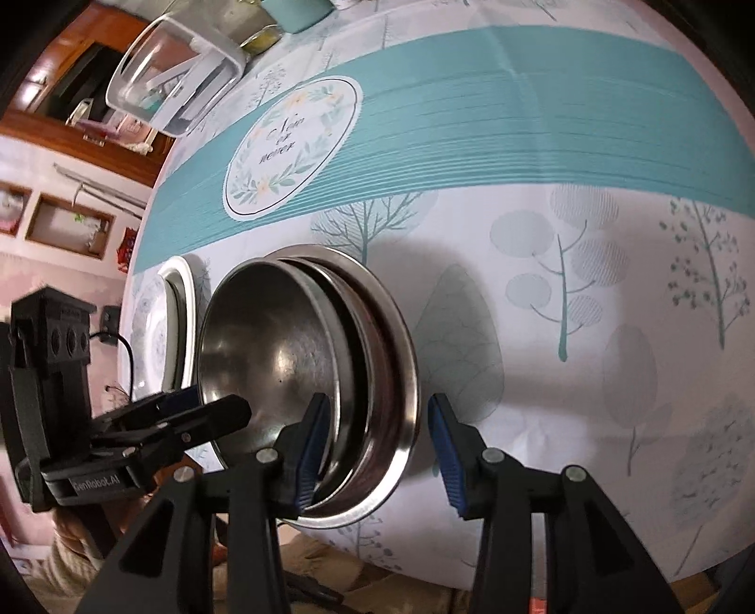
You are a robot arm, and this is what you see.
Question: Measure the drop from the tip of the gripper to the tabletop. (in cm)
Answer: 3.4 cm

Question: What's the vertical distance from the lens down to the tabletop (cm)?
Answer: 15.4 cm

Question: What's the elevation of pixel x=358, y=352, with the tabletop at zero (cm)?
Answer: 6.1 cm

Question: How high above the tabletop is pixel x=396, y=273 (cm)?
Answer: 0.0 cm

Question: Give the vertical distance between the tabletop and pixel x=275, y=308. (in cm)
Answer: 5.3 cm

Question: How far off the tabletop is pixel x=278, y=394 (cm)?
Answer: 4.2 cm

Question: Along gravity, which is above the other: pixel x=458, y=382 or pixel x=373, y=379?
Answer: Pixel x=373, y=379

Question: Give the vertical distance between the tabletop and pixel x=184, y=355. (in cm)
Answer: 1.7 cm

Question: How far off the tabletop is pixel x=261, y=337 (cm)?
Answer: 5.0 cm

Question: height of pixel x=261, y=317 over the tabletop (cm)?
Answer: 5.3 cm

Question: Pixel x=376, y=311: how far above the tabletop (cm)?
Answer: 5.0 cm

